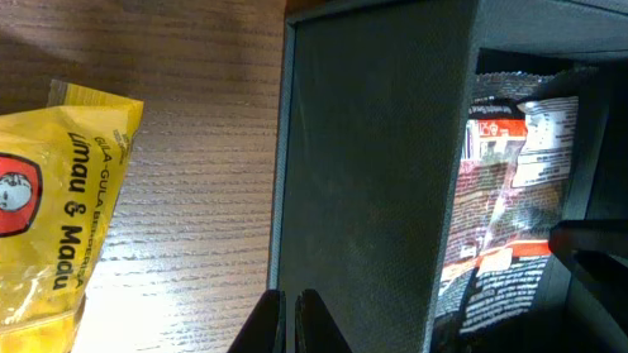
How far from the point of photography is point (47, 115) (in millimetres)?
101

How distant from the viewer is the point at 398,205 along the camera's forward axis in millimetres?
97

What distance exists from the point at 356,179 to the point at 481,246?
0.372ft

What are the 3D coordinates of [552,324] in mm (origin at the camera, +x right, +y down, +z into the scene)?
(141, 88, 254)

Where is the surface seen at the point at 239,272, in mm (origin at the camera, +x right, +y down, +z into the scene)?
(-29, 37, 158)

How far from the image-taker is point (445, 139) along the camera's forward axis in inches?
3.31

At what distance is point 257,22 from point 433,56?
0.072 meters

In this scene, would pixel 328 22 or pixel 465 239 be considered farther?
pixel 465 239

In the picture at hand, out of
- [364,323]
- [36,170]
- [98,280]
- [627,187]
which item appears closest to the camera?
[36,170]

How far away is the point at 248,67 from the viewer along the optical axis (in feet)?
0.456

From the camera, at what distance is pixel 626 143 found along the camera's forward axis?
224 millimetres

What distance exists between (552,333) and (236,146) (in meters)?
0.228

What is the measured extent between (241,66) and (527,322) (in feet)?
0.703

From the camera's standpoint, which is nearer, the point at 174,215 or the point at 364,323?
the point at 364,323

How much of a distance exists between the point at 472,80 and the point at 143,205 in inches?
4.20

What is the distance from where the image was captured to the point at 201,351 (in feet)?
0.522

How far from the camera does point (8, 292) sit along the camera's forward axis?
8.2 cm

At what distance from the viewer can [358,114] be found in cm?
10.9

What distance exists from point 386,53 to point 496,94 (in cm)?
9.8

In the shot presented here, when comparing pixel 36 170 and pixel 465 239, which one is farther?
pixel 465 239

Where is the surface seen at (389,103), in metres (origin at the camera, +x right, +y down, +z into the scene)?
(0.018, -0.017, 0.098)

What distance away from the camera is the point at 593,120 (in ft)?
0.739

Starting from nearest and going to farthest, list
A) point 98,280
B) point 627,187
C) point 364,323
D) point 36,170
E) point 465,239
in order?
point 36,170, point 364,323, point 98,280, point 465,239, point 627,187
